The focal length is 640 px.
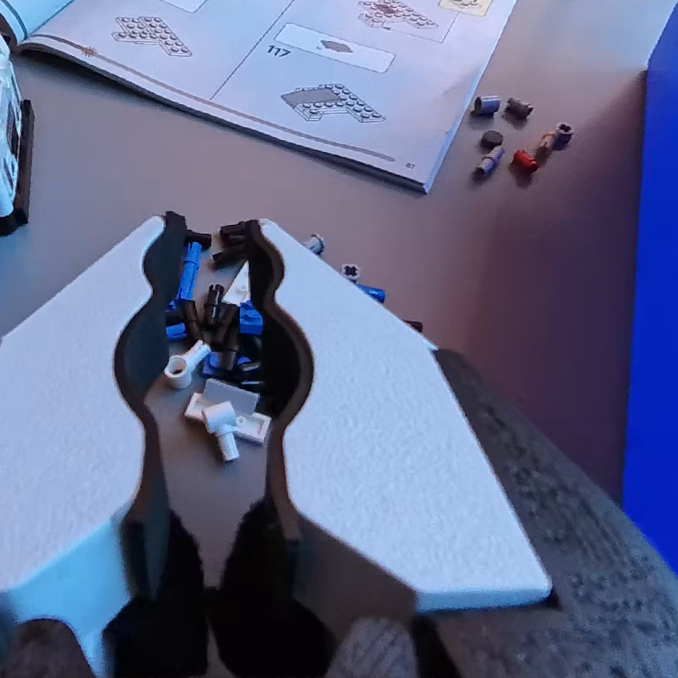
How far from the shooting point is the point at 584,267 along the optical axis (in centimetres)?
24.3

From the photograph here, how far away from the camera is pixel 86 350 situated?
0.294 ft

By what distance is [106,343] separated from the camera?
0.09 m

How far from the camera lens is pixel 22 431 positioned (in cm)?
7.6

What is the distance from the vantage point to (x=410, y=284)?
0.23m

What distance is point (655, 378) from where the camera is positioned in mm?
197

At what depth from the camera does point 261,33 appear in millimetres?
291

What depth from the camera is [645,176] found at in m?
0.27
